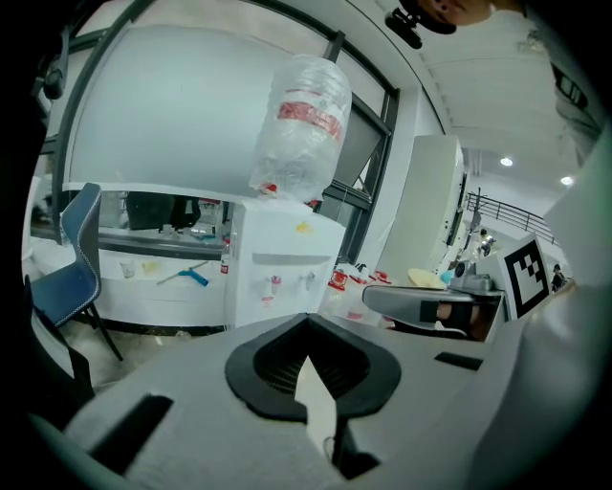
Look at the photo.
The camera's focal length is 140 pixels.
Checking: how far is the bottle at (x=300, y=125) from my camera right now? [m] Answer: Somewhere near 0.299 meters.
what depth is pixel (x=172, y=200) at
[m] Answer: It's about 1.043 meters away.
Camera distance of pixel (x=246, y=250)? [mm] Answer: Estimated at 301 millimeters.
